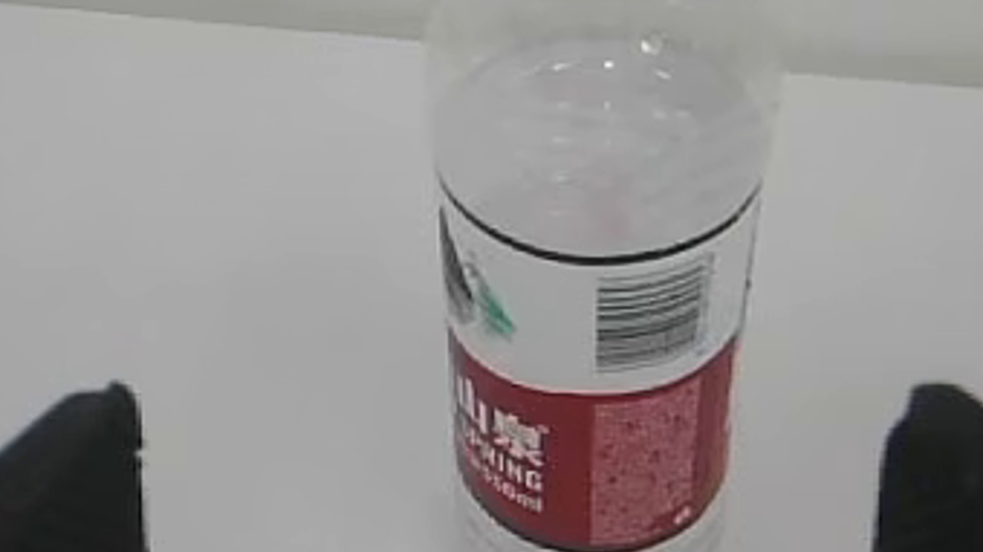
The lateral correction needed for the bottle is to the right.
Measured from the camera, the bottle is 23.2 centimeters away.
